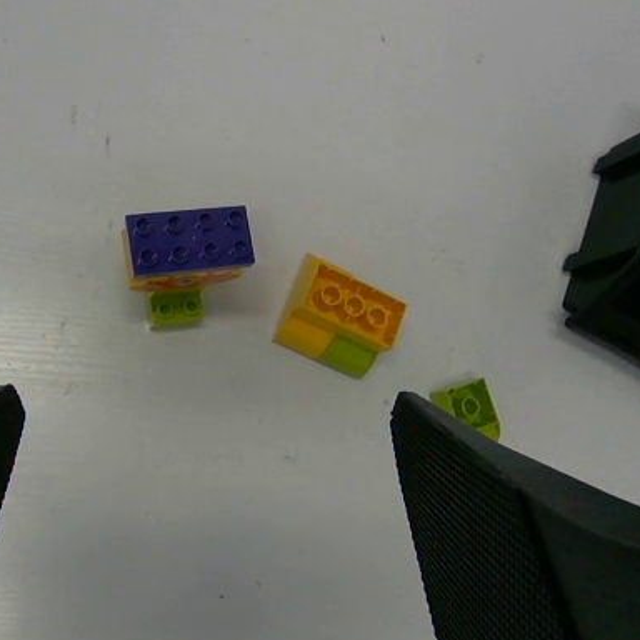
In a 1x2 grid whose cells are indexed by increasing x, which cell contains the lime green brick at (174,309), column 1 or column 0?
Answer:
Column 0
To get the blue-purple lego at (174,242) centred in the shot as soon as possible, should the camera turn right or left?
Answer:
Left
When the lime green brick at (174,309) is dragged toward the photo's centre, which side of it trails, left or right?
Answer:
Left
